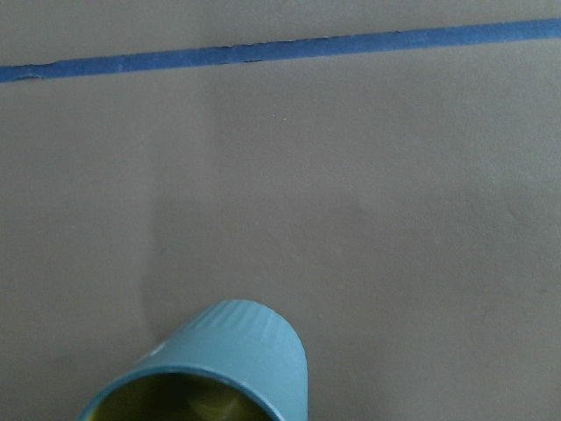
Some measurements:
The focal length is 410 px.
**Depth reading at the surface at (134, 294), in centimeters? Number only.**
23.5

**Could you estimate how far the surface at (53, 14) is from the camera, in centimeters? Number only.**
23.6

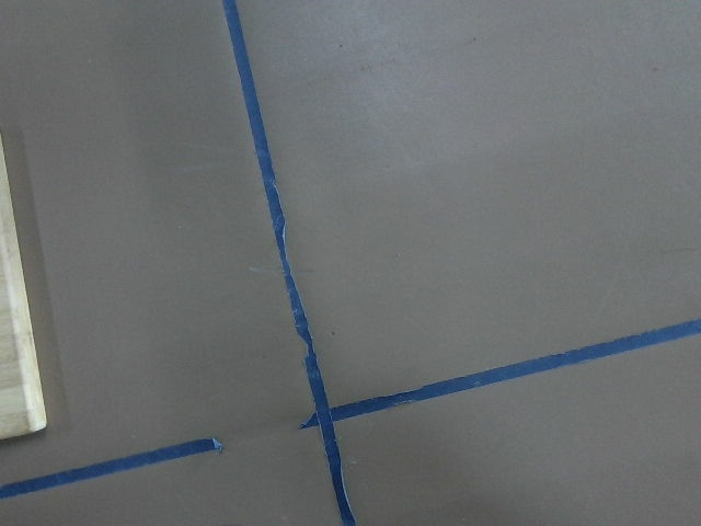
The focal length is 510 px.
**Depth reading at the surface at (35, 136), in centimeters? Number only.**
40.1

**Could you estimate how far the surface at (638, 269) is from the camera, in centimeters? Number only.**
36.2

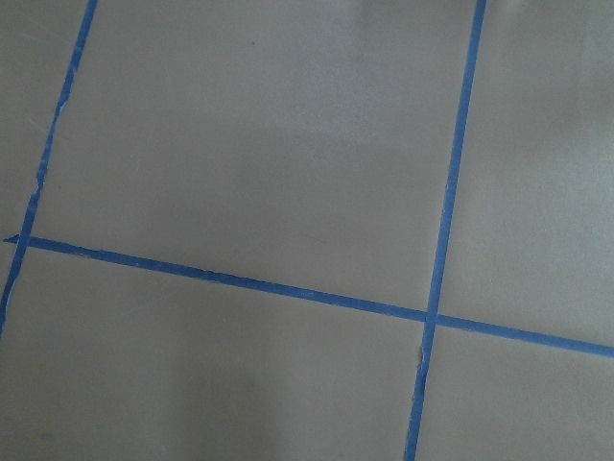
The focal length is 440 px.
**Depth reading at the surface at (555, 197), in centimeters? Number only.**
44.7

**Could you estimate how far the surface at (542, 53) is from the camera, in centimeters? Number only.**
46.7

